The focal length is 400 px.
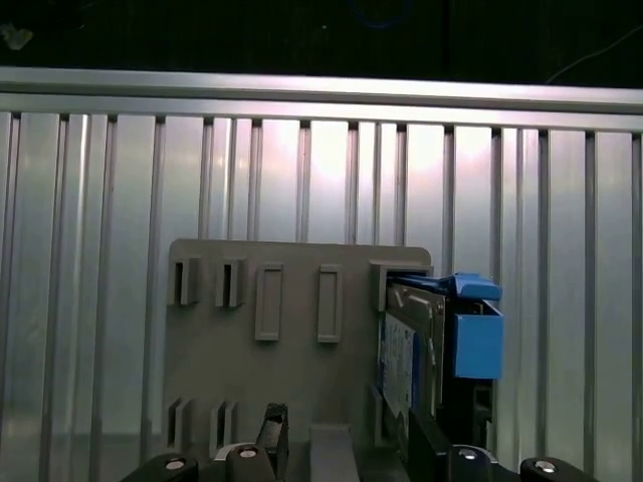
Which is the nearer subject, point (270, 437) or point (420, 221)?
point (270, 437)

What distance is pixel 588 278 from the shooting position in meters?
0.327

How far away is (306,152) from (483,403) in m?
0.231

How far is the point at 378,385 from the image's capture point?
0.983ft

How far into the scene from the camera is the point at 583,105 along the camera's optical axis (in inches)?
13.02

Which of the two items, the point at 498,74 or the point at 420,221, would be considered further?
the point at 498,74

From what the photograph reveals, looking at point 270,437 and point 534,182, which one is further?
point 534,182

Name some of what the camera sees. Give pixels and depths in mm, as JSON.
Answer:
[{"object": "disk", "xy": [432, 346], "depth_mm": 177}]

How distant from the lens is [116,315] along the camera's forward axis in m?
0.316

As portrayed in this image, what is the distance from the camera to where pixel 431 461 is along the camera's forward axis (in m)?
0.104

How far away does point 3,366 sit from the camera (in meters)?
0.313

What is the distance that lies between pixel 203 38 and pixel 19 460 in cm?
115.0

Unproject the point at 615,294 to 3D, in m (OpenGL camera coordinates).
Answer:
(0.243, -0.040, -0.325)

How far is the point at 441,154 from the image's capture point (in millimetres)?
327

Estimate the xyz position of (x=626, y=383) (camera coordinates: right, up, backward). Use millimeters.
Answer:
(250, -113, -323)

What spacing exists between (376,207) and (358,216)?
0.017 metres

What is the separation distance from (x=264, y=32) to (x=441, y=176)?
3.409 feet

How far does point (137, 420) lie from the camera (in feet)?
1.029
